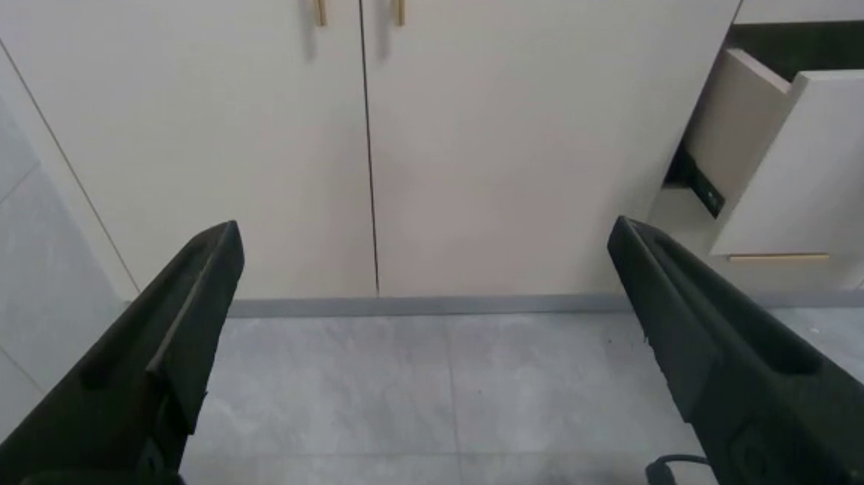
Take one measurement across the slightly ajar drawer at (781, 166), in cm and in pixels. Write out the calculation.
True size ≈ 28.1 cm
Endpoints: (781, 26), (781, 253)
Size in the image = 253 − 26 = 227 px
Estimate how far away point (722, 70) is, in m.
0.602
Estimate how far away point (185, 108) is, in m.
0.613
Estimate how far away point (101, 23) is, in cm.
53.8
